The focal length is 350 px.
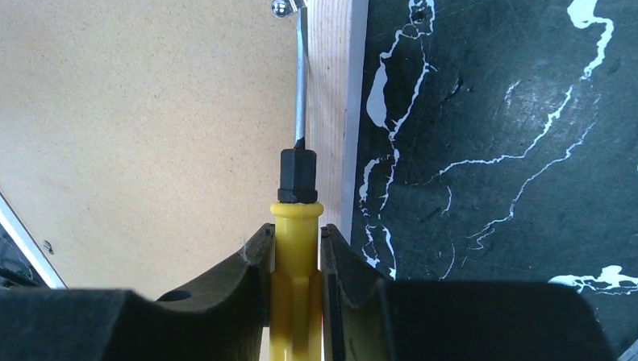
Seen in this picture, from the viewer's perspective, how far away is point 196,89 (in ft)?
0.534

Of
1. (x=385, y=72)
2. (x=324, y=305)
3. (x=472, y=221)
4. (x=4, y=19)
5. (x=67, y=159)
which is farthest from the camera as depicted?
(x=67, y=159)

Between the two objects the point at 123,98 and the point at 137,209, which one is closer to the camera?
the point at 123,98

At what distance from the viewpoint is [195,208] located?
21.3 centimetres

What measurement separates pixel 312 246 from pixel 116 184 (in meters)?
0.175

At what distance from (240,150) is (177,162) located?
47mm

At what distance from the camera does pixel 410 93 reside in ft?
0.452

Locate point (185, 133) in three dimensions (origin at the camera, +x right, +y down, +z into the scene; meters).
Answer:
(-0.069, -0.024, 0.181)

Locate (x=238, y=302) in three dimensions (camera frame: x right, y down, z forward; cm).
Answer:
(-1.8, 2.7, 7.6)

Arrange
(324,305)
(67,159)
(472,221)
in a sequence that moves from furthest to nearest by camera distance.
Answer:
(67,159), (472,221), (324,305)

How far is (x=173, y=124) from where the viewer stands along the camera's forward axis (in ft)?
0.592

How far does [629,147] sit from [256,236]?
13.3cm

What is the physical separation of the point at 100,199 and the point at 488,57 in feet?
0.845

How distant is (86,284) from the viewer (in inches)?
14.13

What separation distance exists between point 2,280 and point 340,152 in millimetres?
590

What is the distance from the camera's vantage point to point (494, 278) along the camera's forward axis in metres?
0.173

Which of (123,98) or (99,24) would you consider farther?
(123,98)

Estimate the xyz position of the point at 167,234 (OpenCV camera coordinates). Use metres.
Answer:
(-0.106, 0.038, 0.242)

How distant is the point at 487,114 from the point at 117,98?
18.0 centimetres

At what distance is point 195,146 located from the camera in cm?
18.4

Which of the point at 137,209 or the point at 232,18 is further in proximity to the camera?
the point at 137,209

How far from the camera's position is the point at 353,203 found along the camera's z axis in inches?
7.06

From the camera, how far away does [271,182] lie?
178mm
